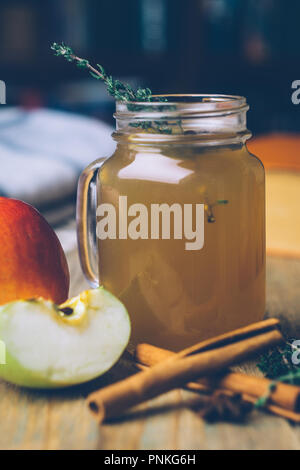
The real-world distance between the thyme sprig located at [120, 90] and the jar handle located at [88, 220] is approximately 8.0 centimeters.
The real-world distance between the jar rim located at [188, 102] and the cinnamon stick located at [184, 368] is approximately 13.1 centimeters.
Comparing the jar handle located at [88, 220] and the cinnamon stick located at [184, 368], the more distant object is the jar handle.
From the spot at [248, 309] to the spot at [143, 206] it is 7.6 centimeters.
